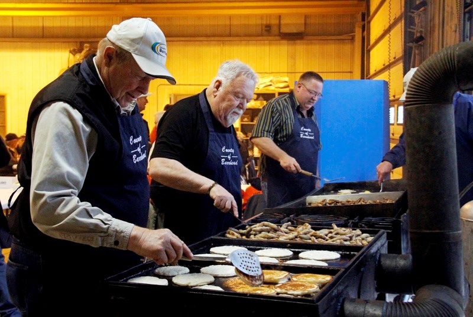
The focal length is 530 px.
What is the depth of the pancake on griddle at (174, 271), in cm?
189.8
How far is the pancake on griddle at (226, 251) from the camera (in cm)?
225.6
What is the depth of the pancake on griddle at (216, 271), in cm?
191.4
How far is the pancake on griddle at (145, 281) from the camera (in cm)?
173.3
